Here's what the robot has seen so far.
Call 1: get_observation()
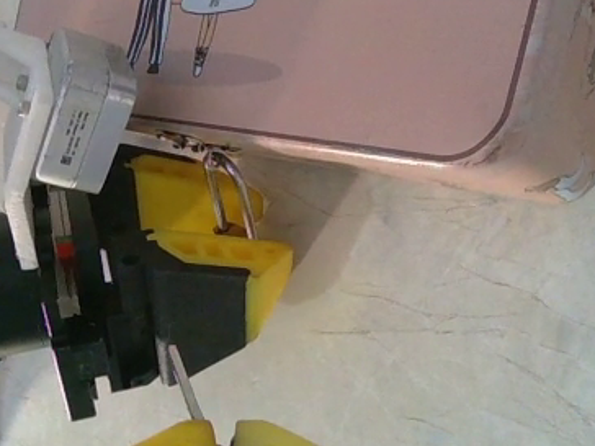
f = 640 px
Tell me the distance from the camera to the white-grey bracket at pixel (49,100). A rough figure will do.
18 centimetres

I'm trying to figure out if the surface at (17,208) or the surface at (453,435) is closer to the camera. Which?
The surface at (17,208)

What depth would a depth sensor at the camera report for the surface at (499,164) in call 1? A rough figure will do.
16 centimetres

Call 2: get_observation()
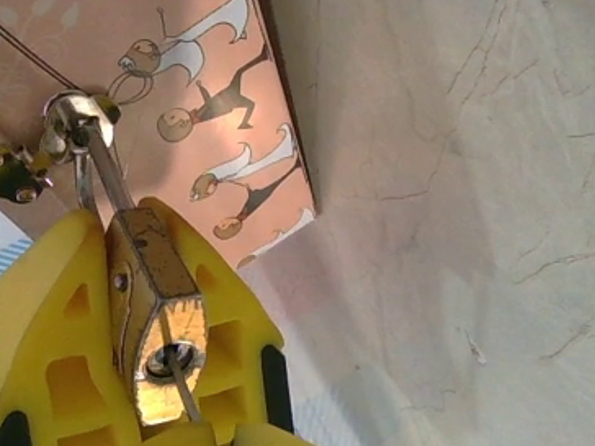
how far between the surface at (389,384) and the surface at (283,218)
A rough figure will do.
10 centimetres

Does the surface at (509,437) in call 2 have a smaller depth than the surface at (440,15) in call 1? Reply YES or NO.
NO

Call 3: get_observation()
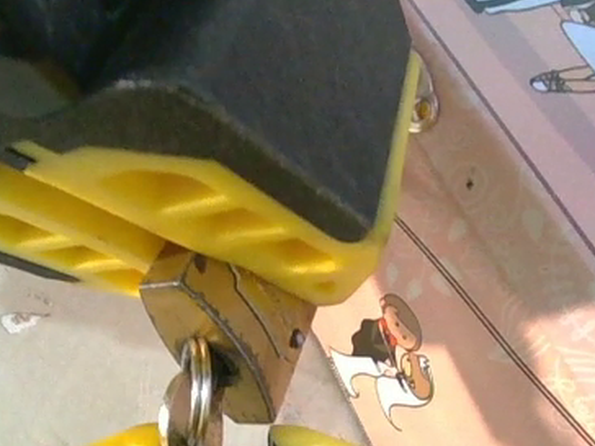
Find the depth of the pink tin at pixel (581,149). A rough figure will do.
13 centimetres

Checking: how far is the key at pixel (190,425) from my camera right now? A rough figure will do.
9 centimetres

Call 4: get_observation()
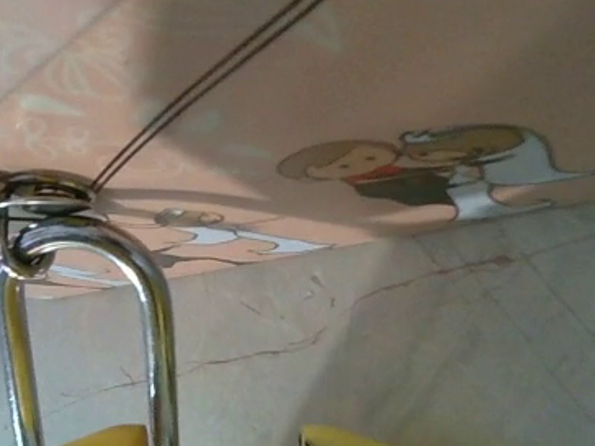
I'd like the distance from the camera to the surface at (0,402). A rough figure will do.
21 centimetres

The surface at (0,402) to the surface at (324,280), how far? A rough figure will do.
15 centimetres

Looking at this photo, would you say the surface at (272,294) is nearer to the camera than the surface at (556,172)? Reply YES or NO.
NO

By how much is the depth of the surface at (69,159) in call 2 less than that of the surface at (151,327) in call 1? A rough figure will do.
8 centimetres

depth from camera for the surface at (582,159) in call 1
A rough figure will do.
20 centimetres

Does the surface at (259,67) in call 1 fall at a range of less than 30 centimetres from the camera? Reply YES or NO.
YES

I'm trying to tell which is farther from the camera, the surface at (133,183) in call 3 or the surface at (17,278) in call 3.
The surface at (17,278) in call 3

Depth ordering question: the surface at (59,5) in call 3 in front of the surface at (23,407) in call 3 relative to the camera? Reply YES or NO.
YES

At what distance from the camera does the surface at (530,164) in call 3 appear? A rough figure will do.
12 centimetres

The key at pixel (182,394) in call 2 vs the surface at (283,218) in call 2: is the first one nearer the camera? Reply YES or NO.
YES

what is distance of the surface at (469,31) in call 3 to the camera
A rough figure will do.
14 centimetres

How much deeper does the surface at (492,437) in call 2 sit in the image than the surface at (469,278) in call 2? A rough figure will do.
4 centimetres

